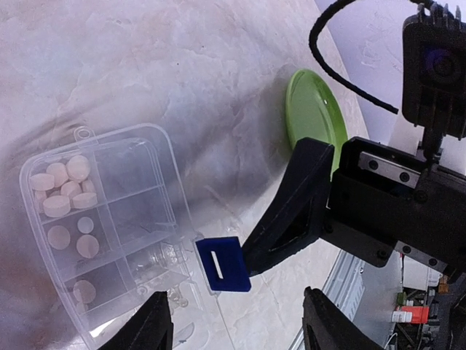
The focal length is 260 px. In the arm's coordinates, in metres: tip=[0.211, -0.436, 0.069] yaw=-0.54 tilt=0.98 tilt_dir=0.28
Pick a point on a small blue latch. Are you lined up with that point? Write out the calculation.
Small blue latch: at (228, 276)
Where the gripper would land if it went straight down: (160, 279)
Gap right in the picture ≈ 0.008 m
Gap up in the picture ≈ 0.008 m
Picture right, in the arm's axes = (cos(yaw), sin(yaw)) = (cos(-0.54), sin(-0.54)) = (0.858, -0.514)
Picture up, in the arm's axes = (-sin(yaw), cos(yaw)) = (0.514, 0.858)
Move = gap right · picture right + gap up · picture up = 0.008 · (0.858, -0.514) + 0.008 · (0.514, 0.858) = (0.011, 0.003) m
Target = tip + move = (0.211, -0.436) + (0.011, 0.003) = (0.222, -0.433) m
Length of the move = √(0.011² + 0.003²) = 0.011 m
Lined up (within 0.02 m)? 0.011 < 0.02, so yes
